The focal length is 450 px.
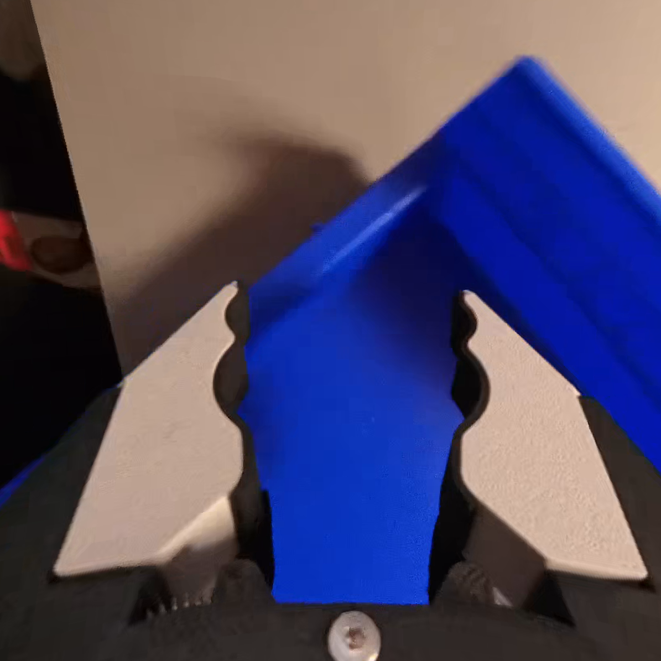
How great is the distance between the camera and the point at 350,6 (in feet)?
0.751

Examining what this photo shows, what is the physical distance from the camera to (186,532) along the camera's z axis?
0.218ft

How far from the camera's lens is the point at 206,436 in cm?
8.3

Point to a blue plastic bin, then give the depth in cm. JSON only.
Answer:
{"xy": [542, 216], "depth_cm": 15.2}

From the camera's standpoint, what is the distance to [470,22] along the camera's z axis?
22.4cm

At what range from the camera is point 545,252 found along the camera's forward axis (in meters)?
0.165

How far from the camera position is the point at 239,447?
80 mm

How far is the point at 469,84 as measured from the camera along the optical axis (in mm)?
223
